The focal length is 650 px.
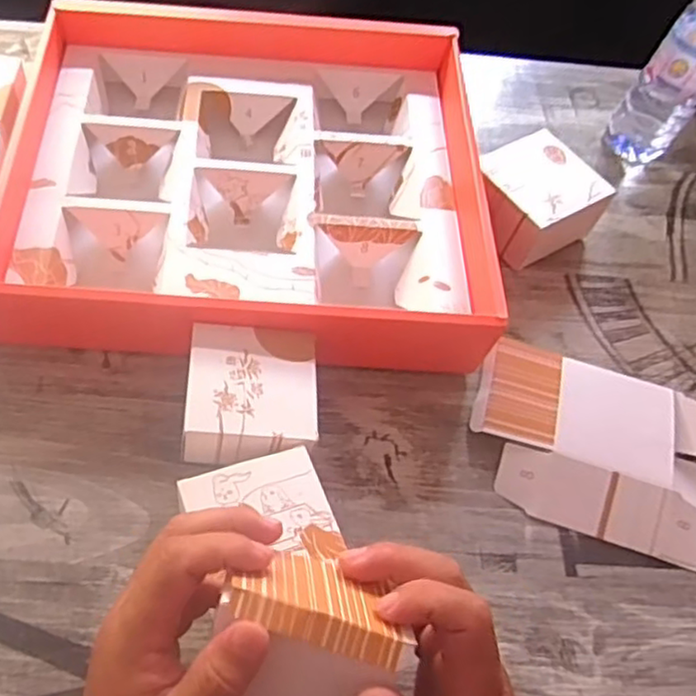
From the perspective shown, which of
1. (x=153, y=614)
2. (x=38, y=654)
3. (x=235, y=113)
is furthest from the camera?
(x=235, y=113)

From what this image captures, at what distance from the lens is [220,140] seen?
2.039 feet

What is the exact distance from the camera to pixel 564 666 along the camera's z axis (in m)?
0.429

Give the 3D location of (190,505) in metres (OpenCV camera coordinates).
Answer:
(-0.097, 0.096, 0.379)

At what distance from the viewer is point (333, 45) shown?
652mm

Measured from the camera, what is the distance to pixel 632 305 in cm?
61.1

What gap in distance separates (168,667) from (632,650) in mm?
320

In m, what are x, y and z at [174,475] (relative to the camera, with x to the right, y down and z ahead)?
(-0.123, 0.090, 0.437)

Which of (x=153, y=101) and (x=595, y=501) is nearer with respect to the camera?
(x=595, y=501)

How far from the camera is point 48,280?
464 mm

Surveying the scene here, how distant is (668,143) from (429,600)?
0.585 metres

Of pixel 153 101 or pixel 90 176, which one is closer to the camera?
pixel 90 176

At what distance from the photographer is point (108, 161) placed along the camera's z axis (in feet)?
1.871

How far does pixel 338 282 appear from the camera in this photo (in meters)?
0.555

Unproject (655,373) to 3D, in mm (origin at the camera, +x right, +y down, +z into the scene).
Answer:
(237, 25, 577)

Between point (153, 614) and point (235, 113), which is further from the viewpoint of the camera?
point (235, 113)

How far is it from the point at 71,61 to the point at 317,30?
0.232 m

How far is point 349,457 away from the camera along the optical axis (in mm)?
476

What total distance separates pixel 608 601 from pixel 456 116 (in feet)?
1.331

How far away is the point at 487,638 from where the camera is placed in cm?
28.7

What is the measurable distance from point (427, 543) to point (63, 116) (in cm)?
46.3

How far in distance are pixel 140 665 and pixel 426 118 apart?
53.4 centimetres

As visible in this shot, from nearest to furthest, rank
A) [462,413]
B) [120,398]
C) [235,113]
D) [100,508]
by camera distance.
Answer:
[100,508], [120,398], [462,413], [235,113]
